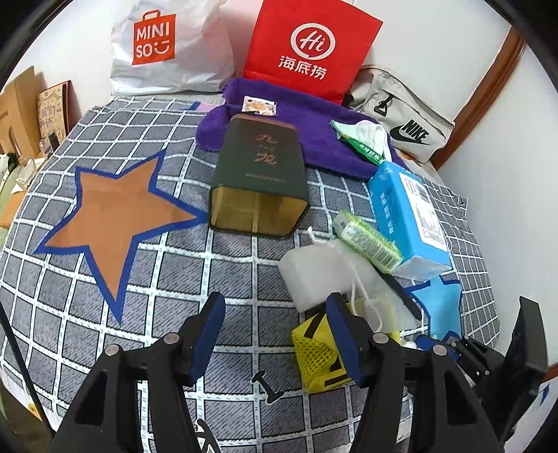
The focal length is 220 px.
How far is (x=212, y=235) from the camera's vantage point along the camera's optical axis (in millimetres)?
191

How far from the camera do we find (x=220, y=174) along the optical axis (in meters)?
0.152

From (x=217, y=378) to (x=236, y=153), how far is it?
0.590 feet

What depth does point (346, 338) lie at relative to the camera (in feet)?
0.274

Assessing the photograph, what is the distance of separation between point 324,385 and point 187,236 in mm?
173

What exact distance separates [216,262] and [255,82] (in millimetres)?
358

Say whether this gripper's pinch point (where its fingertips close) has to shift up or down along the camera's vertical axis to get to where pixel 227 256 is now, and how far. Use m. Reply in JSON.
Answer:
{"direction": "up", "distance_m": 0.022}

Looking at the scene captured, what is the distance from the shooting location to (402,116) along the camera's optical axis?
37.8cm

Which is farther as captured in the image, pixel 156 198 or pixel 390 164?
pixel 390 164

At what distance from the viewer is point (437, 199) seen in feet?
1.334

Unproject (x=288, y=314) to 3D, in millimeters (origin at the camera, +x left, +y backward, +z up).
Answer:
(-11, -175, -61)

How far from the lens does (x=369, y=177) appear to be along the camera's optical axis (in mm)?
297

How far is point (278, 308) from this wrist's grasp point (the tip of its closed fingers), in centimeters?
5.0

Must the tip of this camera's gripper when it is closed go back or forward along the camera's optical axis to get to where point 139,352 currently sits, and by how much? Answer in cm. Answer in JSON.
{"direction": "back", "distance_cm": 6.4}

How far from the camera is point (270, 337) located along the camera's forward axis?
16.1cm

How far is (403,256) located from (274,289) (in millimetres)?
145

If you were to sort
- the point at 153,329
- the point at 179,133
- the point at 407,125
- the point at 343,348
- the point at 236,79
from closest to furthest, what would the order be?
the point at 343,348
the point at 153,329
the point at 179,133
the point at 236,79
the point at 407,125

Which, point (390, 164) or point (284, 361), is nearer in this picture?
point (284, 361)

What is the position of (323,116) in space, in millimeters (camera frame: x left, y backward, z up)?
(-99, -384, 261)

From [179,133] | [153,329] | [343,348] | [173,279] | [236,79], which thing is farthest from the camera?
[236,79]

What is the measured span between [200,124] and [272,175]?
0.466ft

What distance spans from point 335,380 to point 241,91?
44.8 cm

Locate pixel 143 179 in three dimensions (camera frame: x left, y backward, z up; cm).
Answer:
(14.3, -19.4, 6.9)

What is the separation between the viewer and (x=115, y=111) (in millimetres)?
232

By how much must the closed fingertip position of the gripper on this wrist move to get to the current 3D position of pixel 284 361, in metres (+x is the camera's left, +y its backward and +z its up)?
(-0.007, -0.024, -0.061)

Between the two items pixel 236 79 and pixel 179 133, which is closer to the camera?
pixel 179 133

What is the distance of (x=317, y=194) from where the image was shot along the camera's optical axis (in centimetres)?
26.3
